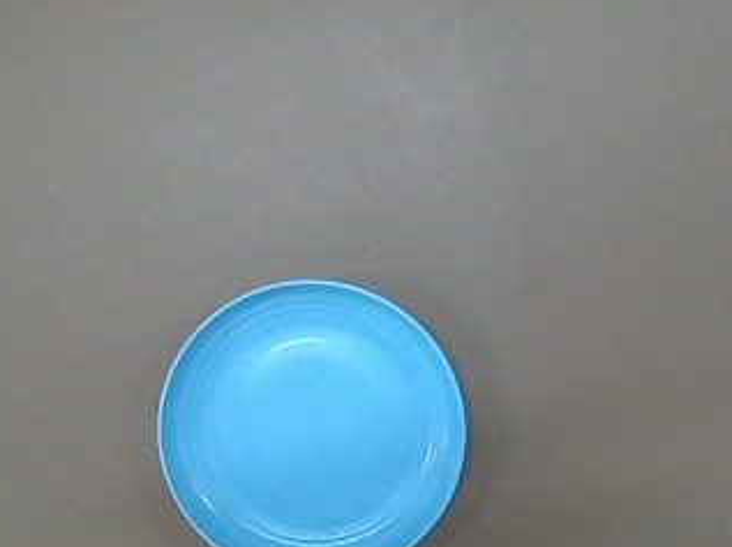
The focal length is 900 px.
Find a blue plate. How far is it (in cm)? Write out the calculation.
Pixel: (310, 402)
Opposite edges: (204, 324), (419, 539)
Size in pixels = sqrt((419 - 204)**2 + (539 - 324)**2) = 304 px
True size ~ 19.7 cm
Depth = focal length * true size / size in pixels = 900 * 19.7 / 304 = 58.3 cm
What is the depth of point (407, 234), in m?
0.582
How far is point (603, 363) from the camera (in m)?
0.586
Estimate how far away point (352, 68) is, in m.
0.572
